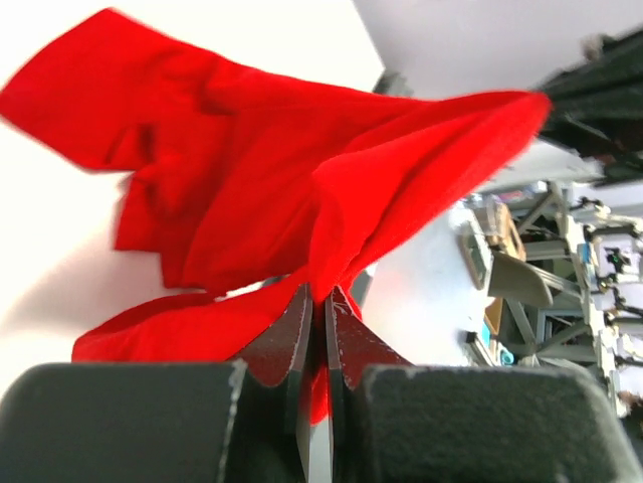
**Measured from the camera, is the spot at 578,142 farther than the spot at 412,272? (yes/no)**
No

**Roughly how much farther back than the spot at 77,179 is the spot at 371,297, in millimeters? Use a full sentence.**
The spot at 371,297 sits deeper in the scene than the spot at 77,179, by 308 millimetres.

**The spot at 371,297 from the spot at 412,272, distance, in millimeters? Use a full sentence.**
Taking depth into account, the spot at 371,297 and the spot at 412,272 are 158 millimetres apart.

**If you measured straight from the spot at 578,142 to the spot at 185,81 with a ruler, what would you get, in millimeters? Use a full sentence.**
The distance separating the spot at 578,142 and the spot at 185,81 is roughly 339 millimetres.

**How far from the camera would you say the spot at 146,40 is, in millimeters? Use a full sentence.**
The spot at 146,40 has a depth from the camera of 356 millimetres.

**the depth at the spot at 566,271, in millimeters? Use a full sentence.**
The spot at 566,271 is at a depth of 3778 millimetres.

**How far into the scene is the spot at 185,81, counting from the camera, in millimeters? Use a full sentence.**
The spot at 185,81 is at a depth of 381 millimetres.

